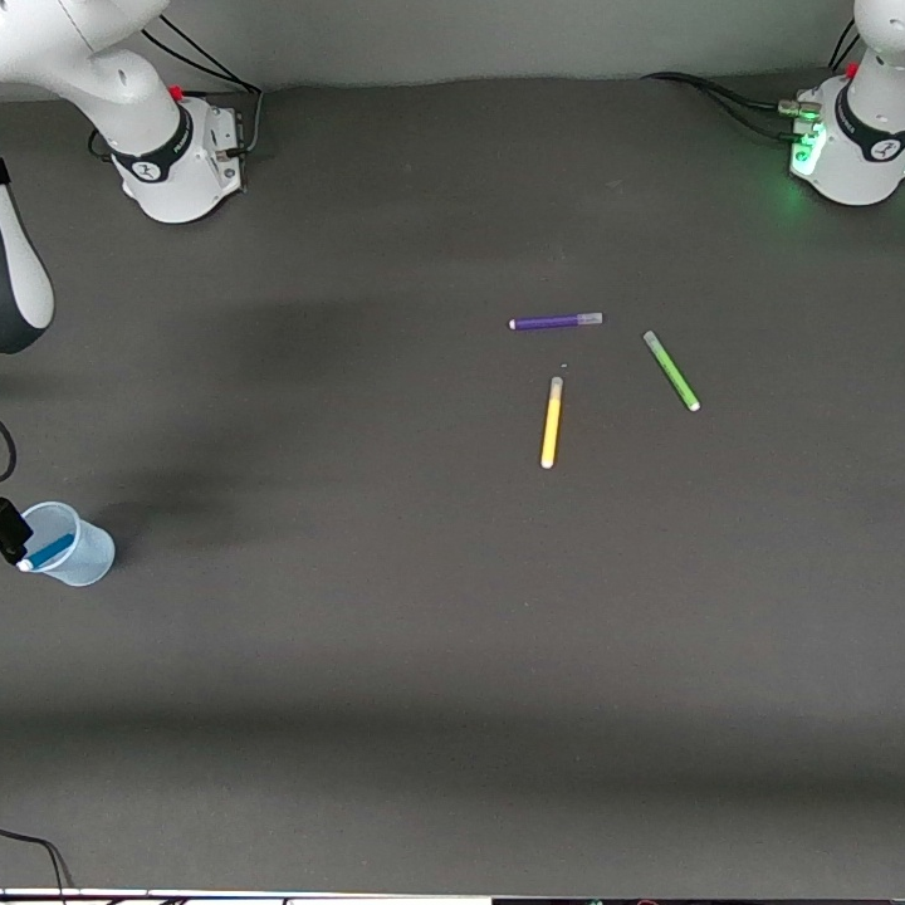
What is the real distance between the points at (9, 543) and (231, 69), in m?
0.87
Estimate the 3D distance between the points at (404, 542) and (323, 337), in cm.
33.2
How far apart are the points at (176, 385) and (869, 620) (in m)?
0.98
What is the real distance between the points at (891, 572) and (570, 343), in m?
0.52
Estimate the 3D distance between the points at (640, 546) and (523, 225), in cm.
51.1
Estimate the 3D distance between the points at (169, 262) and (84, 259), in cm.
13.3
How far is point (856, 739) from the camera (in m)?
0.97
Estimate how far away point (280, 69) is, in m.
1.34
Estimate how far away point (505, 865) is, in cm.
93.8
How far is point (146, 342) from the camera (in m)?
1.20
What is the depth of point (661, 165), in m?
1.26
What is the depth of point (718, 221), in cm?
122.2
